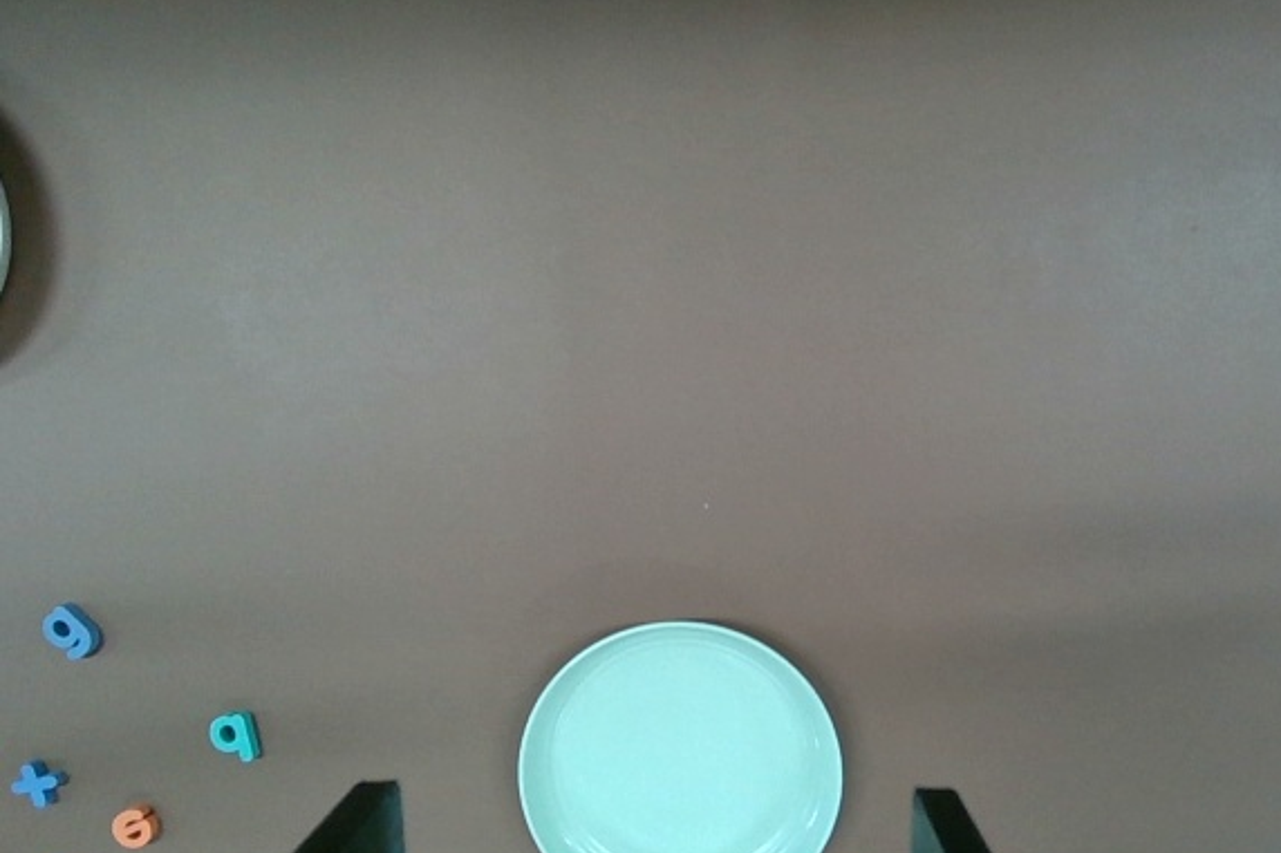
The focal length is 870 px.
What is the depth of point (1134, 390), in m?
0.518
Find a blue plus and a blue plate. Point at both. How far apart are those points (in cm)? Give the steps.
Blue plus: at (36, 780), depth ≈ 55.6 cm
Blue plate: at (679, 762), depth ≈ 55.0 cm
Gap in the image plane ≈ 41.7 cm
Depth gap = 55.6 - 55.0 = 0.6 cm
Distance = sqrt(gap in the image plane^2 + depth gap^2) = sqrt(41.7^2 + 0.6^2) = 41.7 cm
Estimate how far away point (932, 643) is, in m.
0.540
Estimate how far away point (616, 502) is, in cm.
53.4
